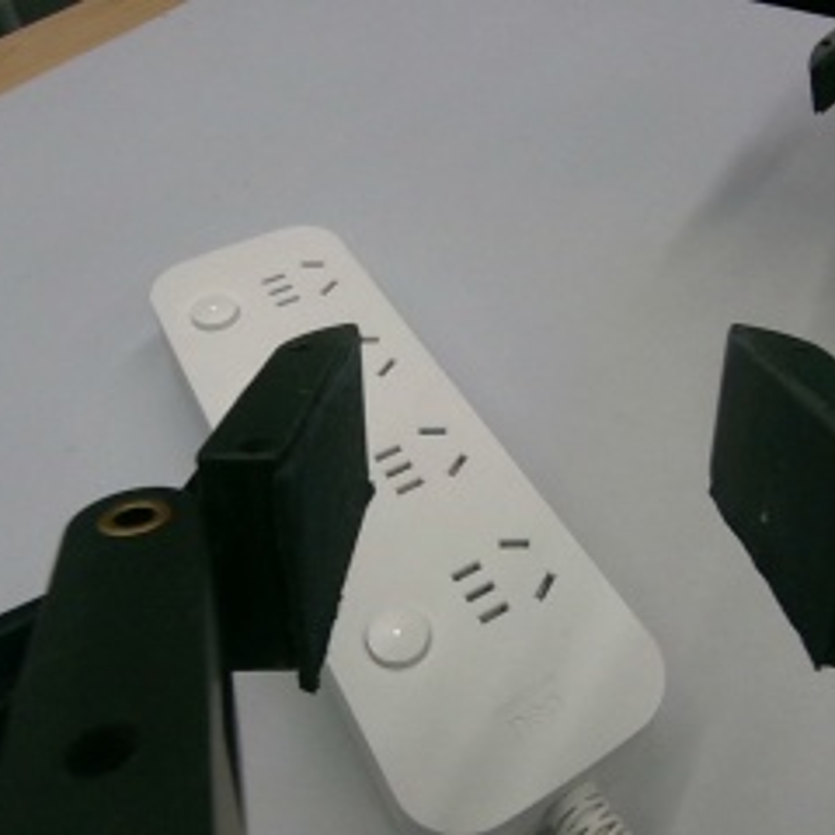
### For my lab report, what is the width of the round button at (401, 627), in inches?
Around 0.6 in, I'd say.

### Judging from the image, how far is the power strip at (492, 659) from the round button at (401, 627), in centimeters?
I get 2.2 cm.

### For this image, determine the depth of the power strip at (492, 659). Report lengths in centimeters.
17.2 cm from the camera.

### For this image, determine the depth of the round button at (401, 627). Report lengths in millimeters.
The round button at (401, 627) sits about 174 mm away.

